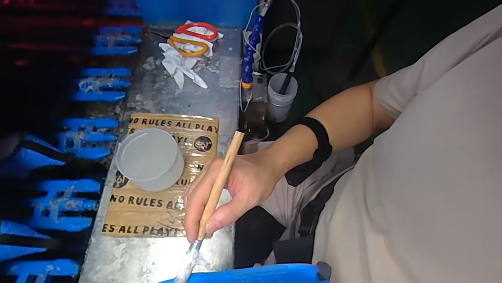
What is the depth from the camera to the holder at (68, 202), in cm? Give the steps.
Edge pixels: (31, 205), (97, 205)
Real size across the view ≈ 12.4 cm
Apparent size = 97 - 31 = 66 px
Focal length ≈ 250 px
Distance from the camera = focal length * real size / apparent size = 250 * 12.4 / 66 = 47.0 cm
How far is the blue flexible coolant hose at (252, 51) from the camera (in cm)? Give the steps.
Edge pixels: (259, 15), (245, 88)
Real size across the view ≈ 15.6 cm
Apparent size = sqrt((259 - 245)^2 + (88 - 15)^2) = 74 px
Distance from the camera = focal length * real size / apparent size = 250 * 15.6 / 74 = 52.7 cm
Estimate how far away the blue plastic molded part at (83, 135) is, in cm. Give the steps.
Edge pixels: (57, 137), (116, 137)
Real size across the view ≈ 12.6 cm
Apparent size = 116 - 57 = 59 px
Distance from the camera = focal length * real size / apparent size = 250 * 12.6 / 59 = 53.4 cm
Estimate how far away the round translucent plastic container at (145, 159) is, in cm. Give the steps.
Edge pixels: (115, 161), (183, 161)
Real size across the view ≈ 11.6 cm
Apparent size = 183 - 115 = 68 px
Distance from the camera = focal length * real size / apparent size = 250 * 11.6 / 68 = 42.6 cm
